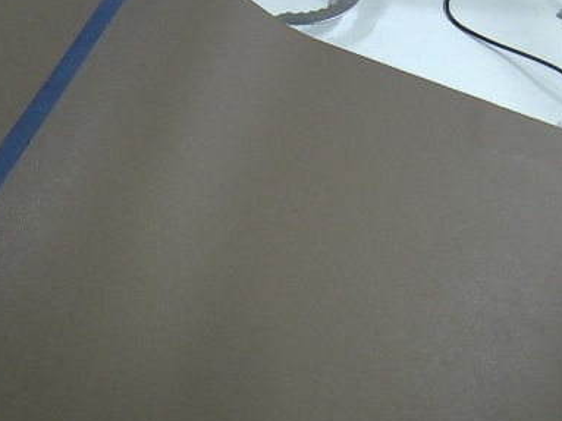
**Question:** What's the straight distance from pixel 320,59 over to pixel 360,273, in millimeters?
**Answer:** 132 millimeters

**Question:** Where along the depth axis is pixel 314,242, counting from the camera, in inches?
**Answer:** 11.7 inches

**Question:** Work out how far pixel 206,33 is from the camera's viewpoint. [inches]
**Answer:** 14.2 inches

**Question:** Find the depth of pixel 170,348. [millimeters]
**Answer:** 255 millimeters

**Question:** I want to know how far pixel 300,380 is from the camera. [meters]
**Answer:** 0.257 meters

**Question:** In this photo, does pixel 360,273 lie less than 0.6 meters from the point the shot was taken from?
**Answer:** yes

